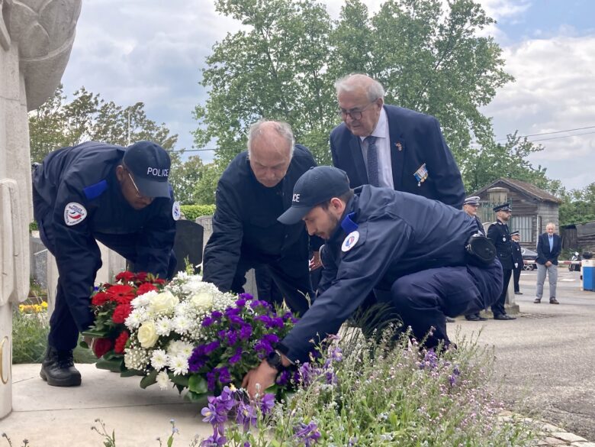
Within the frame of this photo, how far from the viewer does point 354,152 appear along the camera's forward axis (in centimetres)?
490

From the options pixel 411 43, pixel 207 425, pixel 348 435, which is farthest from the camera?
pixel 411 43

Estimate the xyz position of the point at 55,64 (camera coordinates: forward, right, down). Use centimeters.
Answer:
(389, -131, -86)

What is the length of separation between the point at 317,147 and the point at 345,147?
2738 centimetres

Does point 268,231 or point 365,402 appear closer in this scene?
point 365,402

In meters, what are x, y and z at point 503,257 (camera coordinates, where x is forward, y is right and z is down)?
(11.41, 3.26, 0.53)

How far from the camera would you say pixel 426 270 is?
4.15 metres

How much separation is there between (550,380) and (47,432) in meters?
4.10

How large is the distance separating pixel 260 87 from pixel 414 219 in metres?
32.1

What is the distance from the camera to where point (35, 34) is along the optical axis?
12.0 ft

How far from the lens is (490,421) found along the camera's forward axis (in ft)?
9.73

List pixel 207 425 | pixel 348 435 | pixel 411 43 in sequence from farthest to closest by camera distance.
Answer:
pixel 411 43 → pixel 207 425 → pixel 348 435

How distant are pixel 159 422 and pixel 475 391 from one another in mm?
1511

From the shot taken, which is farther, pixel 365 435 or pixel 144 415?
pixel 144 415

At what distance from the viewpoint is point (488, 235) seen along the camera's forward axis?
1160 centimetres

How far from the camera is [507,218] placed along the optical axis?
11.9 m

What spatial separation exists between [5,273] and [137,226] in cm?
132

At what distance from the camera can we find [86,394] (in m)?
4.11

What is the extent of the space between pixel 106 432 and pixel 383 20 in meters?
34.6

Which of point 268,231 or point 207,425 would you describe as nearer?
point 207,425

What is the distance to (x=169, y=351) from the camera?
11.9 ft

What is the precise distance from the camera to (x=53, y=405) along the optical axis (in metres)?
3.83

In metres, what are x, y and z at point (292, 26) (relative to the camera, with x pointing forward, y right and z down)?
(35.25, -0.24, -9.61)
